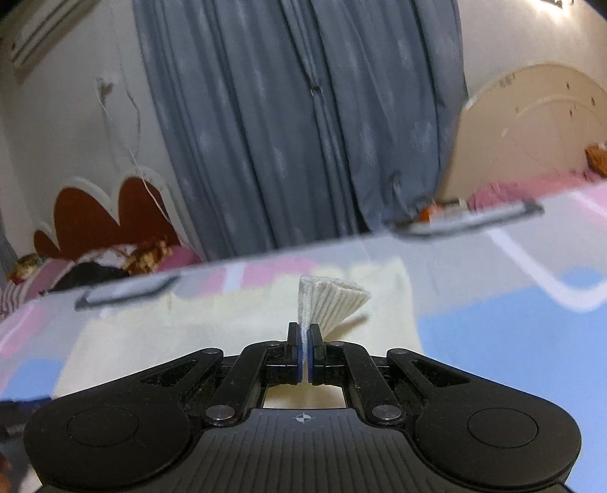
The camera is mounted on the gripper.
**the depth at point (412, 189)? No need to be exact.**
The depth is 103 centimeters.

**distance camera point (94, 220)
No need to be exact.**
The camera is 125 centimeters from point (94, 220).

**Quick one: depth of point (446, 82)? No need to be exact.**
About 80 centimeters.

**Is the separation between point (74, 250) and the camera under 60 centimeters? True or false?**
False

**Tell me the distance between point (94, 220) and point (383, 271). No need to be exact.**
Best guess: 157 centimeters.

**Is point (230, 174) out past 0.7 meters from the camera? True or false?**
True

